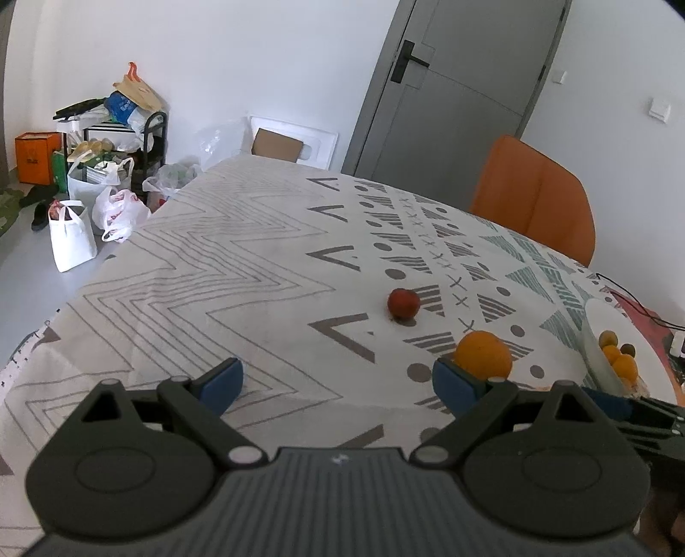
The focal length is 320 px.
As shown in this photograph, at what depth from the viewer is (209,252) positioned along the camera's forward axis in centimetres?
22.3

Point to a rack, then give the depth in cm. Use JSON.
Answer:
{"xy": [146, 148], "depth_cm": 124.3}

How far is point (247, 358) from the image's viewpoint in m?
0.17

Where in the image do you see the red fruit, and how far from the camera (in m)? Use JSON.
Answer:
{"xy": [403, 303], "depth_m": 0.221}

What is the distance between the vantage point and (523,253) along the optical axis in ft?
1.36

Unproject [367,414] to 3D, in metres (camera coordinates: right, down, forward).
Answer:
(0.015, 0.069, 0.163)

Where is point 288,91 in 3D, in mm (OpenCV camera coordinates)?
(-245, -938, 1312)

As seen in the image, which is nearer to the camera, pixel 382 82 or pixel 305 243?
pixel 305 243

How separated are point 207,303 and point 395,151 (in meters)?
1.54

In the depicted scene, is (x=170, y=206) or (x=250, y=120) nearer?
(x=170, y=206)

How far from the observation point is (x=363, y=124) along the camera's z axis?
4.662 feet

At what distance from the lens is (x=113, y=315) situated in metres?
0.15

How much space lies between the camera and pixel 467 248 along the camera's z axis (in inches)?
13.98

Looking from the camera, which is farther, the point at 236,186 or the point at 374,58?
the point at 374,58

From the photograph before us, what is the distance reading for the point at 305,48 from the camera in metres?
1.18

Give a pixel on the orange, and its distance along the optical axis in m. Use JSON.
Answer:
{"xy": [484, 354], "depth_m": 0.184}

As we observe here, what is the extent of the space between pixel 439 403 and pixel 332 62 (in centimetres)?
153.7

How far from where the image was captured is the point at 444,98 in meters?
1.32

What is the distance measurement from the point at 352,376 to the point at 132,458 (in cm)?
13.9

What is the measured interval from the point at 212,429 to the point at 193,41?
174.7 centimetres
